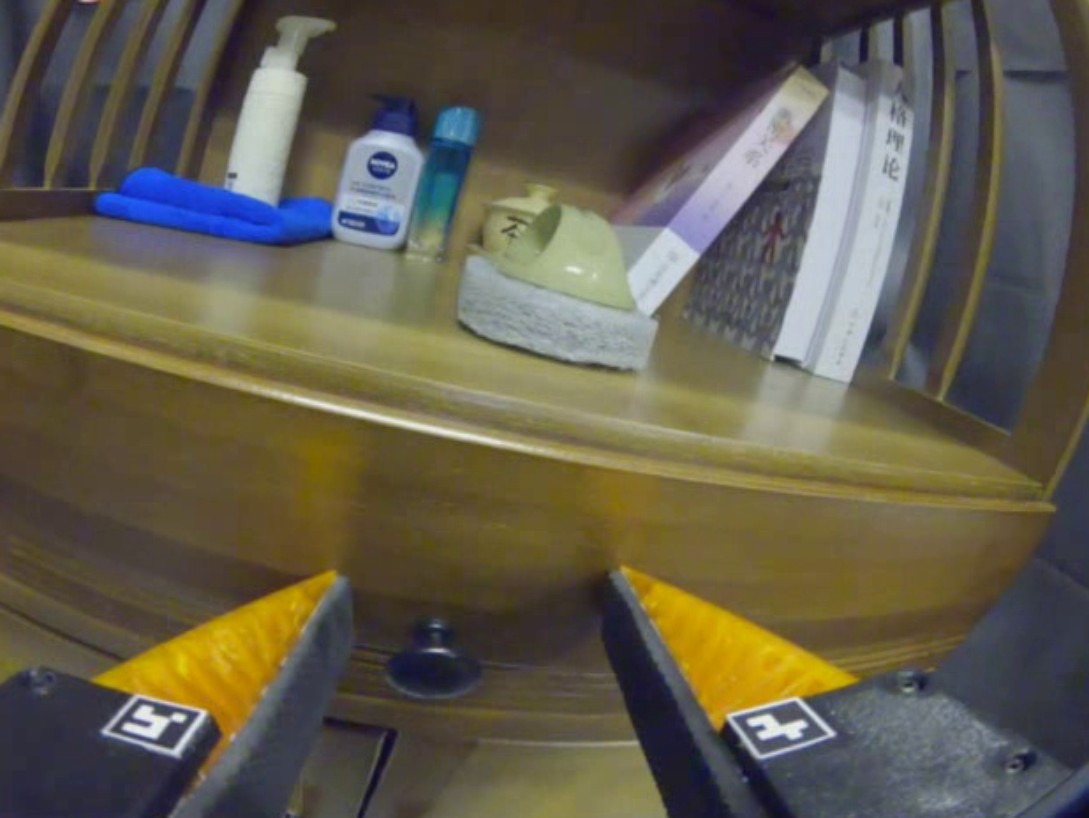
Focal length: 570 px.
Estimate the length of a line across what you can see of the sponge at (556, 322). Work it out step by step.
Actual span ≈ 6.9 cm
Opposite edges: (460, 287), (647, 355)
Span in pixels = √((647 - 460)² + (355 - 287)²) = 199 px
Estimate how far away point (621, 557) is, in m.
0.14
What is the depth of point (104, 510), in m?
0.13
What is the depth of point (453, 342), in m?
0.18
